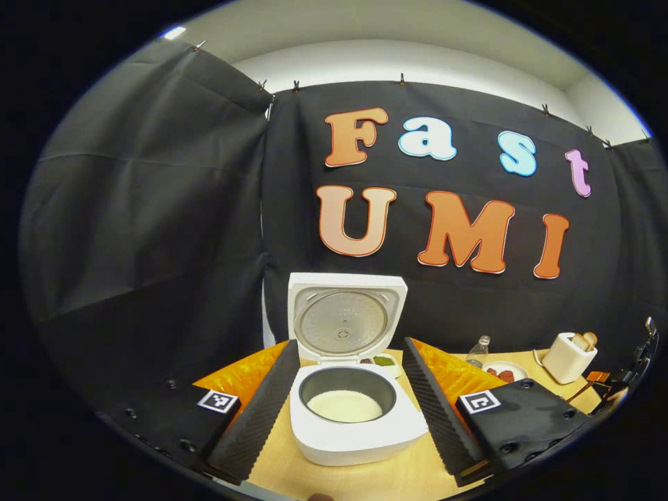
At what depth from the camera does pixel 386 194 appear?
81.5 cm

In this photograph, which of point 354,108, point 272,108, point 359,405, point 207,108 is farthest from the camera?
point 272,108

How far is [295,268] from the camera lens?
40.91 inches

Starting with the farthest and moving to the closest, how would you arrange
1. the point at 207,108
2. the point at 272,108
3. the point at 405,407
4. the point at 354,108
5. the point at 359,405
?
1. the point at 272,108
2. the point at 354,108
3. the point at 207,108
4. the point at 359,405
5. the point at 405,407

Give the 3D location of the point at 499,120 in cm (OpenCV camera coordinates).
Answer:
(70.6, -65.9, 60.2)

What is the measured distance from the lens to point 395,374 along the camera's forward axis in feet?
1.941

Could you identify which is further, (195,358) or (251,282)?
(251,282)

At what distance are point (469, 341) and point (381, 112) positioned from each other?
119.9cm

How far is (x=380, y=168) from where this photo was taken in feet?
2.678

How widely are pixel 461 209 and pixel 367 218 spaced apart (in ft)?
1.217

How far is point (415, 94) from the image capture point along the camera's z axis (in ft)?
2.363

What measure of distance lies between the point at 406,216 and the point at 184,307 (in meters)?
0.891

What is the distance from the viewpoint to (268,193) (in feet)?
3.266

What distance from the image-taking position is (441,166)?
0.733 metres

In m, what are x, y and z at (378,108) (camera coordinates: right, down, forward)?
(0.182, -0.720, 0.783)

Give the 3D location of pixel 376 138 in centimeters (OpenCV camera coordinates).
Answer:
(16.8, -53.5, 80.8)

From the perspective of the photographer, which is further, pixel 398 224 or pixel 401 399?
pixel 398 224

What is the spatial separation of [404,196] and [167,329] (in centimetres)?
100.3

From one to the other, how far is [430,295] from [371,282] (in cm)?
52.1

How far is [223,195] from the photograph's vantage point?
77.2 cm

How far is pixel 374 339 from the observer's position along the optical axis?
469mm

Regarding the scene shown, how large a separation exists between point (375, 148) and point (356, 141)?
0.093m
